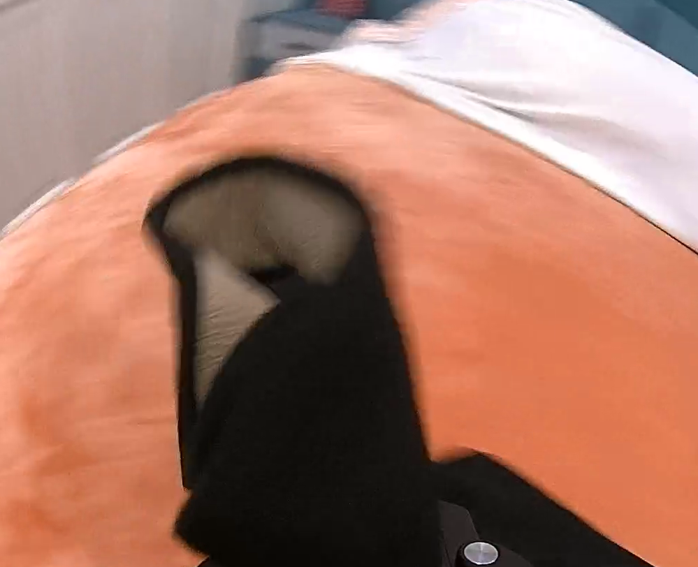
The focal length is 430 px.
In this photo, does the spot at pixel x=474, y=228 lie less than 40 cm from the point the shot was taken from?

no

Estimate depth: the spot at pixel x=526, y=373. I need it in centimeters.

38.7 cm

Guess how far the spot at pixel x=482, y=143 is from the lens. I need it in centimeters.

80.5 cm

